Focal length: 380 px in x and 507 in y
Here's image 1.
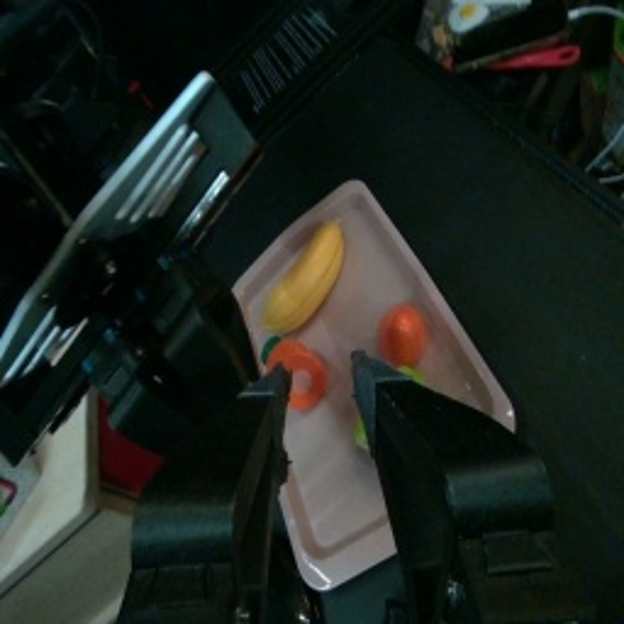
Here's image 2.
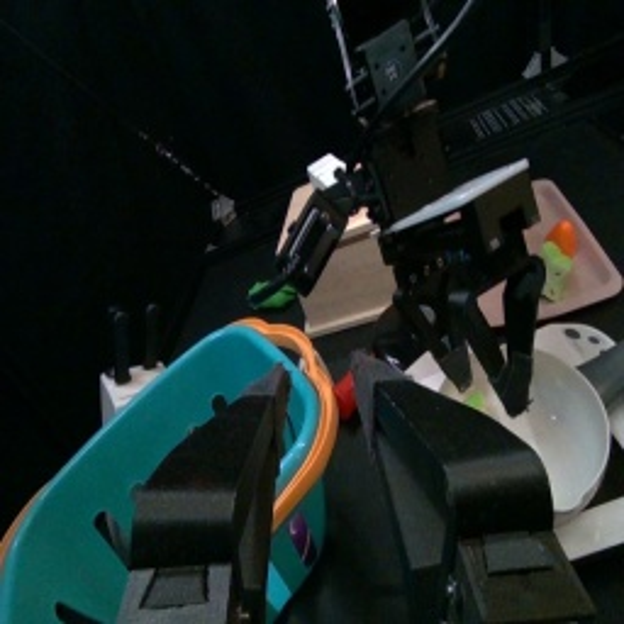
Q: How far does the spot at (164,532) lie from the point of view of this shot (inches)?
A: 2.7 inches
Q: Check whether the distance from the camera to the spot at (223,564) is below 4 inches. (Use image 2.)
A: Yes
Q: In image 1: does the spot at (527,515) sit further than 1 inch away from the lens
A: Yes
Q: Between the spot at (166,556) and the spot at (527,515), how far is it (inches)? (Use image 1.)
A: 2.6 inches
